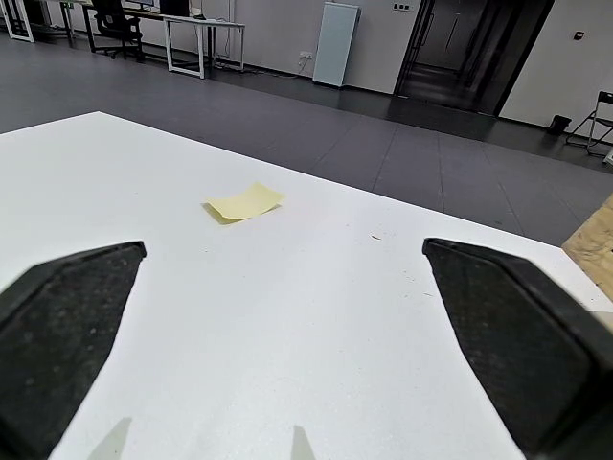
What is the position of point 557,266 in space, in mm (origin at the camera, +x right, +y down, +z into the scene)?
(315, 34, 356)

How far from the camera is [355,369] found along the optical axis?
19.9 centimetres

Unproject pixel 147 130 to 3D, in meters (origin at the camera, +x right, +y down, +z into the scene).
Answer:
(-0.279, -0.196, 0.525)

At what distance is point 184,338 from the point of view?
0.654ft

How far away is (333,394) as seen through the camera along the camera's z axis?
183 millimetres

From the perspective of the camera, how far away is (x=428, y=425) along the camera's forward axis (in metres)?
0.17

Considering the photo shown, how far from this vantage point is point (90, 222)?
0.947ft

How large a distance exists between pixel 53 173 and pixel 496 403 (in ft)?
1.54

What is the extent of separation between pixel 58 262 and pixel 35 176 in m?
0.39

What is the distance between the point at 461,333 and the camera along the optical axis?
0.08m

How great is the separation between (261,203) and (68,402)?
1.011 feet

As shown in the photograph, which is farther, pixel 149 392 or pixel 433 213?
pixel 433 213

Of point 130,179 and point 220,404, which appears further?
point 130,179

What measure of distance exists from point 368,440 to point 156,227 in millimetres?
261

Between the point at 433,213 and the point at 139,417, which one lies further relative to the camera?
the point at 433,213

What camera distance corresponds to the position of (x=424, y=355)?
0.709 ft

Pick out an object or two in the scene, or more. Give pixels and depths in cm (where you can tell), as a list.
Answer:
- black office chair [124, 17]
- dark doorway [468, 43]
- yellow sticky note [246, 203]: 35.8 cm
- tall white cabinet [338, 43]

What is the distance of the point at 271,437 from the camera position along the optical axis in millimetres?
159
